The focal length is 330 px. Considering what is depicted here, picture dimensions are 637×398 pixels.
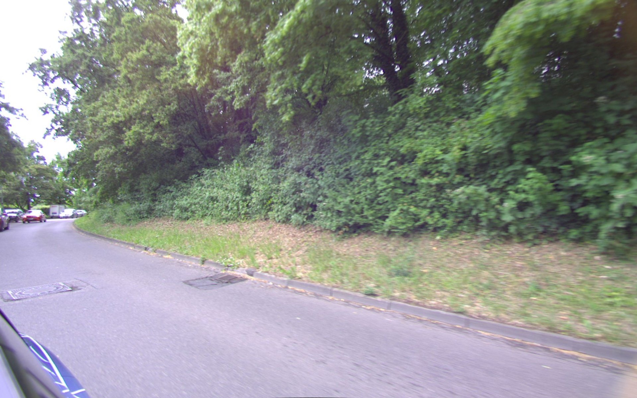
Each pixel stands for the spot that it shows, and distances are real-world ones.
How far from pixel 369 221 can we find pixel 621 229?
4.00 metres

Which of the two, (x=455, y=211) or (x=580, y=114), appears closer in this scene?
(x=580, y=114)

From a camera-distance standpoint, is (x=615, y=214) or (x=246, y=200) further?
(x=246, y=200)

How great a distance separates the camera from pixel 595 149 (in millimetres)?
4610

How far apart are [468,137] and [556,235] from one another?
203 centimetres

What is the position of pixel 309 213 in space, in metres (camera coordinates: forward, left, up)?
(8.57, 0.12, -0.40)

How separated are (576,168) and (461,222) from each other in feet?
6.26

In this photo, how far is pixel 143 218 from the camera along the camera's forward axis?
17432 millimetres

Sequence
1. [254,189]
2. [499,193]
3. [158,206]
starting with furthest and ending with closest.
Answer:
1. [158,206]
2. [254,189]
3. [499,193]

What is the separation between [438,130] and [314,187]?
2.92m

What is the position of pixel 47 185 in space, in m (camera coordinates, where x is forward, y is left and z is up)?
(56.42, 45.29, 2.11)

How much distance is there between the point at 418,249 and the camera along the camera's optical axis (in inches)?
236

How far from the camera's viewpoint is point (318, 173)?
8.67 m

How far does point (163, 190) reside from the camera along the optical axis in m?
17.4

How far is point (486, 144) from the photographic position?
18.2 ft

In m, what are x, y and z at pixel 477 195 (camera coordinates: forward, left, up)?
(5.24, -2.60, 0.04)

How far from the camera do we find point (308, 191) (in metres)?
8.48

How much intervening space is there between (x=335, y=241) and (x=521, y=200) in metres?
3.62

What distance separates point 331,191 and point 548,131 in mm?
4178

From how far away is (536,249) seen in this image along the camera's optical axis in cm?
499

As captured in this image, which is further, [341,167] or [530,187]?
[341,167]

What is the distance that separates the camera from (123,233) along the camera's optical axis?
15.5 metres

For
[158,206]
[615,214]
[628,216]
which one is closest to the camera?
[628,216]
